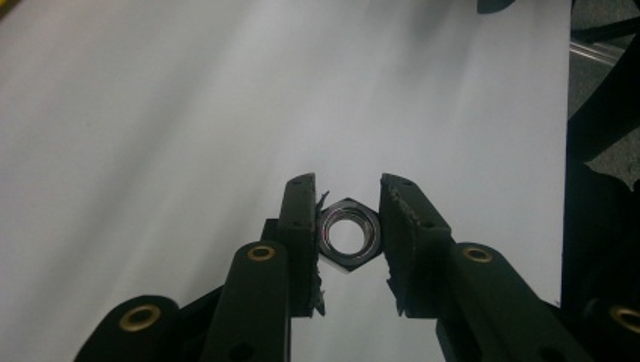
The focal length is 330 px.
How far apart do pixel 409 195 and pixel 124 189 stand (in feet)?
0.454

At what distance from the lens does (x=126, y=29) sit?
0.635 ft

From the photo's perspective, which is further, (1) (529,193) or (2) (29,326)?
(1) (529,193)

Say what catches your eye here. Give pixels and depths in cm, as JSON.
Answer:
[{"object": "steel hex nut", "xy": [347, 233], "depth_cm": 16.2}]

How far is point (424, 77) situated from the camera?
0.676 ft

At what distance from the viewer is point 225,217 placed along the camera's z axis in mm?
160

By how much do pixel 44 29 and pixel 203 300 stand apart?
0.211 meters

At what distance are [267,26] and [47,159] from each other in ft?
0.464

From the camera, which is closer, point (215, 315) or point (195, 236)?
point (215, 315)

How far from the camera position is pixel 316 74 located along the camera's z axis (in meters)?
0.197

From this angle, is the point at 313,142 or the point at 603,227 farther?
the point at 603,227

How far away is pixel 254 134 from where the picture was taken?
0.584 ft

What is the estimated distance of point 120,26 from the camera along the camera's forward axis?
0.636 feet

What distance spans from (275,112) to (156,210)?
3.16 inches

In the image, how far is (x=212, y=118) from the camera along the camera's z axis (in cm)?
17.8

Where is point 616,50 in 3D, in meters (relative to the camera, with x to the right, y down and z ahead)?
(1.070, -0.473, 1.177)

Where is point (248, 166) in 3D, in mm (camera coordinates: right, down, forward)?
(-37, -8, 171)

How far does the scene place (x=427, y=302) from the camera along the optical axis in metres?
0.079
